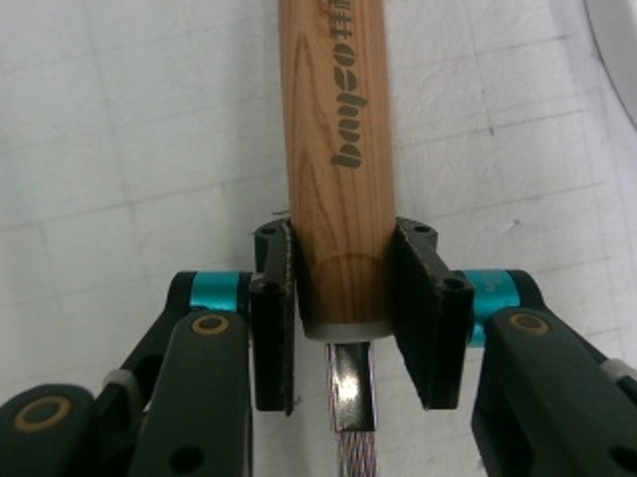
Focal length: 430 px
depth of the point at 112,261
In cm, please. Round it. About 11 centimeters.
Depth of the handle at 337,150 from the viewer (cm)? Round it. That's 8 centimeters.
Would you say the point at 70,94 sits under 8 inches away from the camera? Yes
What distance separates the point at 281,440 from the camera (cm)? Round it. Somewhere near 11 centimeters.
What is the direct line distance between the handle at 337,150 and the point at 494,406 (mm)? Around 50 millimeters, point to point.
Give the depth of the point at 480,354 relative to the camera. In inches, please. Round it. I'd estimate 4 inches.
